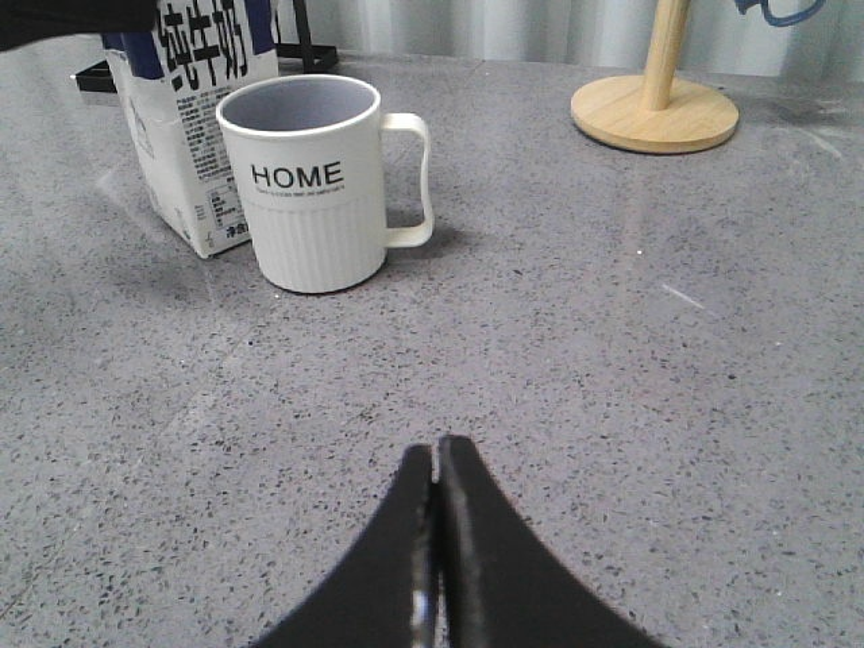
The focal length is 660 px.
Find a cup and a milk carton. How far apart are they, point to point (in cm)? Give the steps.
Cup: at (301, 135), depth ~ 28.8 cm
Milk carton: at (208, 47), depth ~ 33.4 cm
Difference across the image ~ 7.9 cm
Depth difference = 33.4 - 28.8 = 4.6 cm
Distance = sqrt(difference across the image**2 + depth difference**2) = sqrt(7.9**2 + 4.6**2) = 9.1 cm
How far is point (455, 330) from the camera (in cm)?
33.4
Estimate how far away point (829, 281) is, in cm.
35.1
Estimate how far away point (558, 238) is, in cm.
39.6
